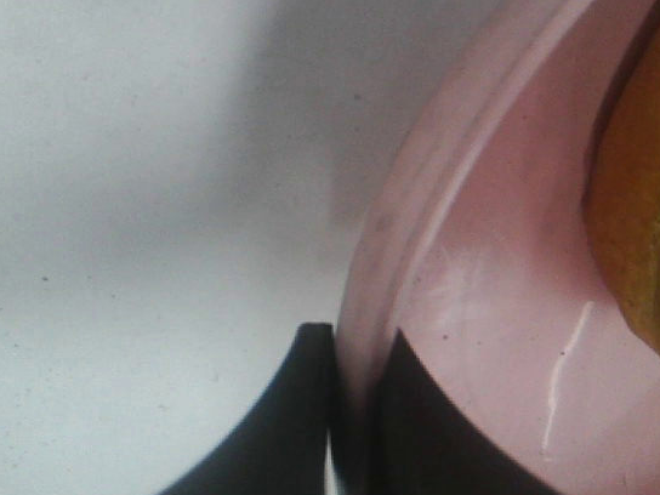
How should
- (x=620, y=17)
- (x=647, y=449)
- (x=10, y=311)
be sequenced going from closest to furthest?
1. (x=620, y=17)
2. (x=10, y=311)
3. (x=647, y=449)

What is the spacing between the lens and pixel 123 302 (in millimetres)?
145

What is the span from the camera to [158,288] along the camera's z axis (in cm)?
14.6

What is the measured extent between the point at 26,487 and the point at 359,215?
11.1cm

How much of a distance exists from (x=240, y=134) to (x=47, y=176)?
0.130 feet

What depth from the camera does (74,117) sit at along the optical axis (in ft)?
0.39

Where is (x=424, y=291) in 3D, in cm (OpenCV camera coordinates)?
(1.9, 0.9, 12.1)

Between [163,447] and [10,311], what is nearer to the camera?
[10,311]

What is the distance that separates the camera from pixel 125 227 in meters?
0.14

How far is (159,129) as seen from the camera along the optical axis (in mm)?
126

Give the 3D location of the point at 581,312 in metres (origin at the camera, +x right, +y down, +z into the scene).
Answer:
(0.059, 0.015, 0.143)

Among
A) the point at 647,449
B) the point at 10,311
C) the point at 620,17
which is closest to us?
the point at 620,17

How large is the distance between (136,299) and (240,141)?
46mm

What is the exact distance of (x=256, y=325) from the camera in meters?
0.16

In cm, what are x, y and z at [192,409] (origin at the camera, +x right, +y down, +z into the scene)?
(-3.7, 4.3, 16.8)

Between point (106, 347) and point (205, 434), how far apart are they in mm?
42

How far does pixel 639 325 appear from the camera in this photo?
131 mm

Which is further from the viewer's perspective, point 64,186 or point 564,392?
point 564,392

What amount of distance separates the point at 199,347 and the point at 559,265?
9.0 centimetres

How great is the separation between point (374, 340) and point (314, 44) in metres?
0.06

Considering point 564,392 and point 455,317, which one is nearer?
point 455,317

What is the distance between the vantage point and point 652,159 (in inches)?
4.58

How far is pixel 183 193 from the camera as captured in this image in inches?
5.31
